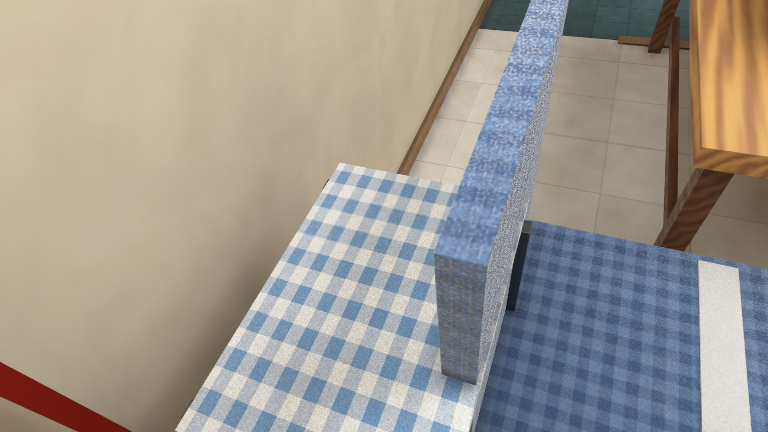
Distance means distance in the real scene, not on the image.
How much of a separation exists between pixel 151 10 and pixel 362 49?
2.597ft

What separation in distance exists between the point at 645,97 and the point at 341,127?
1.629m

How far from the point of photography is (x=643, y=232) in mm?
1739

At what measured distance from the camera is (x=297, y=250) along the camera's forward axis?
82.1 centimetres

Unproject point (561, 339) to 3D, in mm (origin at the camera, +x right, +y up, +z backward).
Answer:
(380, -264, -994)

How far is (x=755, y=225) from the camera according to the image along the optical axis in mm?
1701

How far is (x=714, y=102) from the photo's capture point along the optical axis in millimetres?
1071

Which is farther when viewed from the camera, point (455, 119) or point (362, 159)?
point (455, 119)

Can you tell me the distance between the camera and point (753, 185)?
1.816 metres

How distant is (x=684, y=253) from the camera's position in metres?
1.090

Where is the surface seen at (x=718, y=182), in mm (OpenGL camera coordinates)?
(779, 78, -1083)

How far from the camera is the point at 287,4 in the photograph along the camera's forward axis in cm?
102.5

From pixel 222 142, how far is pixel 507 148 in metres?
0.625

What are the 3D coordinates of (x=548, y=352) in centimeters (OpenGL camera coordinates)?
(34.7, -28.8, -98.0)

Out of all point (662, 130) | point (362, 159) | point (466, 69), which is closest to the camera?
point (362, 159)

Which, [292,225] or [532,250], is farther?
[292,225]

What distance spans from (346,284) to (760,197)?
5.972 ft

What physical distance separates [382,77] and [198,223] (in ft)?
3.065

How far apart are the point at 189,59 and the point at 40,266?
400 millimetres

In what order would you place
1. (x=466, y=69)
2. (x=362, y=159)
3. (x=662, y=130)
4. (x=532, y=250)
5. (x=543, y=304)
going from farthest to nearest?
(x=466, y=69), (x=662, y=130), (x=362, y=159), (x=532, y=250), (x=543, y=304)

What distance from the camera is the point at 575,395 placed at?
91.9 centimetres

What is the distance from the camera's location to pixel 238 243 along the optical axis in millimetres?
1044

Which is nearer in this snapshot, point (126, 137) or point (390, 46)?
point (126, 137)
